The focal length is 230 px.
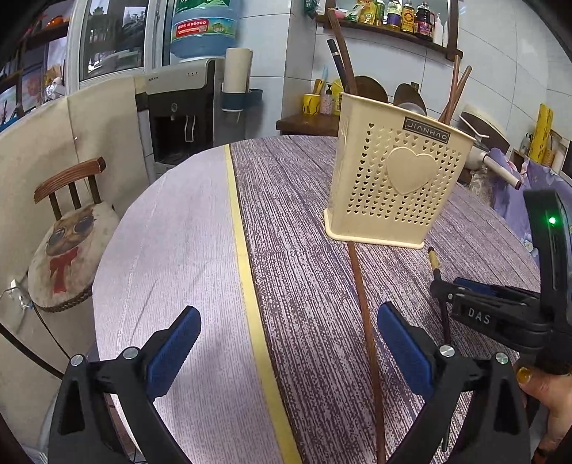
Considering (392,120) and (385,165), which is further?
(385,165)

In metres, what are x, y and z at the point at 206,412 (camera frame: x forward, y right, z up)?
(0.101, -0.052, -0.113)

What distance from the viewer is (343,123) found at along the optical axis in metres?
0.193

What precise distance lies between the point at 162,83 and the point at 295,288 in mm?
827

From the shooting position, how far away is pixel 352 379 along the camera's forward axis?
127 mm

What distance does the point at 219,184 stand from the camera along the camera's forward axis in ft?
1.046

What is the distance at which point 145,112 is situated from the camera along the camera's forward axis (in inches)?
26.30

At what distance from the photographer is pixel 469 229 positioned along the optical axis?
0.298 metres

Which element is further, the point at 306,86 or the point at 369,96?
the point at 306,86

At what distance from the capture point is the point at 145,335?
0.136 meters

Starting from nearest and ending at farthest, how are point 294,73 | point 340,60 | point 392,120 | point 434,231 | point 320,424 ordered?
point 320,424 → point 392,120 → point 340,60 → point 434,231 → point 294,73

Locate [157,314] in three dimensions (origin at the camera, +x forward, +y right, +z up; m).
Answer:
(0.153, -0.105, -0.066)

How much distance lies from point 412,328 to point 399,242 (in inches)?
7.23

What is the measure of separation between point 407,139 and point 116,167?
2.946 feet

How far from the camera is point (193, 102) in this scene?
607 millimetres

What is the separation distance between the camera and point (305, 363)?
136 millimetres

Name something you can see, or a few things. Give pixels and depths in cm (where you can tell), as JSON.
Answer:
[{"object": "cream perforated utensil holder", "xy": [396, 187], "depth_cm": 19.7}, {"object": "table", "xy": [307, 252], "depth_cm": 22.4}, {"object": "gold band", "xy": [434, 259]}, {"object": "cushion", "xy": [65, 234]}, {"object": "water dispenser", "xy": [186, 107]}, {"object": "brown chopstick", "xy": [365, 318], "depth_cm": 16.8}]

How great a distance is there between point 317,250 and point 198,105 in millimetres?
664
